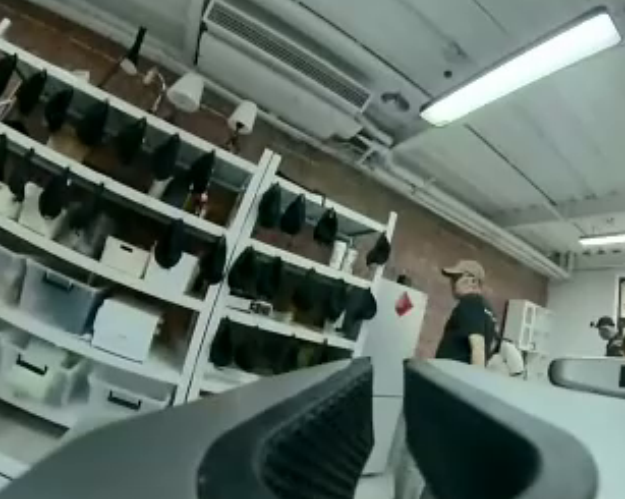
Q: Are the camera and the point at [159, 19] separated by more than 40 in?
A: yes
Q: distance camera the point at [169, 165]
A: 177.5 cm or so.
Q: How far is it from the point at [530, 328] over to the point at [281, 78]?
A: roughly 443.9 cm
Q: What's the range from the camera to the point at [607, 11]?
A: Around 66.5 cm.
